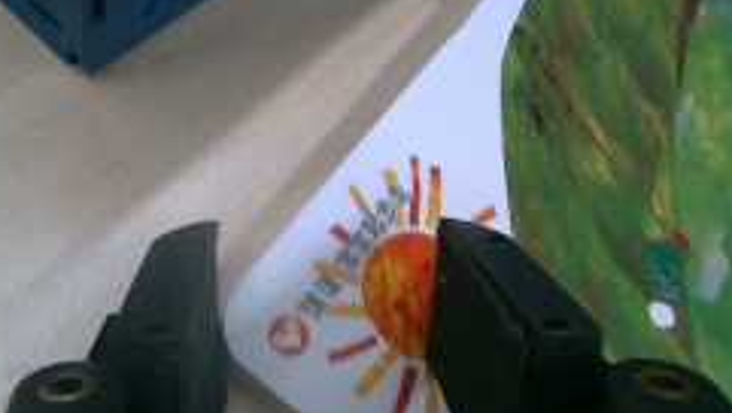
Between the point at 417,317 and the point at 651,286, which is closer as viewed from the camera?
the point at 417,317

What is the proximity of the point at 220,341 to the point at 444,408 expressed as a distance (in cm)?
3.5

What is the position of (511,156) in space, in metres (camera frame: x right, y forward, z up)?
(0.029, 0.140, 0.010)

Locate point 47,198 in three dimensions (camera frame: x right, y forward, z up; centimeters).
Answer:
(-5.7, 11.2, 0.1)

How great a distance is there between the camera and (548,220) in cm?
12.9

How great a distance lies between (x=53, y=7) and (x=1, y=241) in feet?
0.144

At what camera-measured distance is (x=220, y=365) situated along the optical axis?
0.286ft

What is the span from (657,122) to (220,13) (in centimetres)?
10.0

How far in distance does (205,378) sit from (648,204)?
10.7 centimetres

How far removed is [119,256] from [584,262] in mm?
82

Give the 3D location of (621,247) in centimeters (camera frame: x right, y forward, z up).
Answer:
(5.0, 14.0, -0.8)

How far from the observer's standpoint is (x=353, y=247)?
11.3 cm

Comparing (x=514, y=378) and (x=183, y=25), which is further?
(x=183, y=25)

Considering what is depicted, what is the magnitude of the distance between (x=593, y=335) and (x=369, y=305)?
39mm

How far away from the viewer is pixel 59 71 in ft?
0.404

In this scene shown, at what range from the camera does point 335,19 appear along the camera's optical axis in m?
0.155

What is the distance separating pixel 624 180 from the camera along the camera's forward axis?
14.8 cm

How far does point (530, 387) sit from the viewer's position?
0.237 feet

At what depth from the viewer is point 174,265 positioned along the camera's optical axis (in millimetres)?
82

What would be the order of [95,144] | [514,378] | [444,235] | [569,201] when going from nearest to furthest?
1. [514,378]
2. [444,235]
3. [95,144]
4. [569,201]

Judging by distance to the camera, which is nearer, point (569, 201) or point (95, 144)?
point (95, 144)

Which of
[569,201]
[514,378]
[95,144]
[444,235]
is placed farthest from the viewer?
[569,201]

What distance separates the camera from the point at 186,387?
0.068 metres
